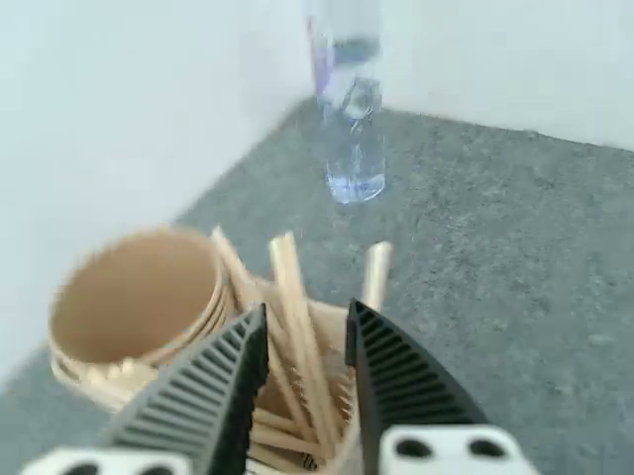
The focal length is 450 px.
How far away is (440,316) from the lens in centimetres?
36.0

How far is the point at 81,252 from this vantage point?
0.432 meters

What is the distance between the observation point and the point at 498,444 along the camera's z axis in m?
0.074

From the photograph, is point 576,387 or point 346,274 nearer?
point 576,387

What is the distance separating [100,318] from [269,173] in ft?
1.112

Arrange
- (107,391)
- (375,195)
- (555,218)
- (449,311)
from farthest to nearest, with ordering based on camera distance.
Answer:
(375,195) > (555,218) > (449,311) > (107,391)

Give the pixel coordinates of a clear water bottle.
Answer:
[346,100]

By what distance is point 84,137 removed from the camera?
40.6 centimetres

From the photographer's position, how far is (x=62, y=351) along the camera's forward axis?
0.184 metres

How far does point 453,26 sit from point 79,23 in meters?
0.373

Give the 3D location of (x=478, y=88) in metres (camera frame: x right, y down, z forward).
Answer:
(0.190, -0.175, 0.521)

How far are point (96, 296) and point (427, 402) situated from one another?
0.175 metres

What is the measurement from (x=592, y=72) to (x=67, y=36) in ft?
1.606

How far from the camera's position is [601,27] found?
0.421 m

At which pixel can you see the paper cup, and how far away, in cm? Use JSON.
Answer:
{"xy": [139, 297], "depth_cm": 22.3}

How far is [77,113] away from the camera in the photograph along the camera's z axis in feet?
1.297

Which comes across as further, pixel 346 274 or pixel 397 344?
pixel 346 274

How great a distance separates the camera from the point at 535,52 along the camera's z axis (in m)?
0.466

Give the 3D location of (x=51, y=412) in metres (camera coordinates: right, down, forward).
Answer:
(-0.213, 0.140, 0.361)
